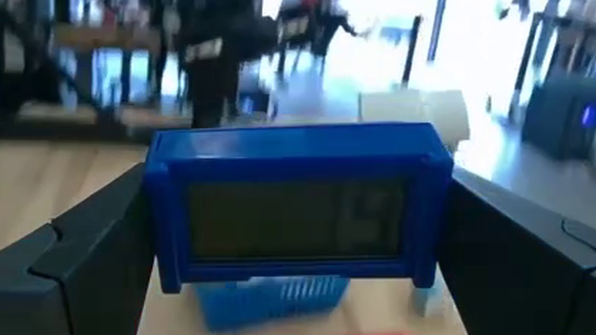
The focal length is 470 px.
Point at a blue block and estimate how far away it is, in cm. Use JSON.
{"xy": [294, 204], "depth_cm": 9.5}
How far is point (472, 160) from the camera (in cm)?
309.3
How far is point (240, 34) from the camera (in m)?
0.558
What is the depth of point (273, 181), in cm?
9.3
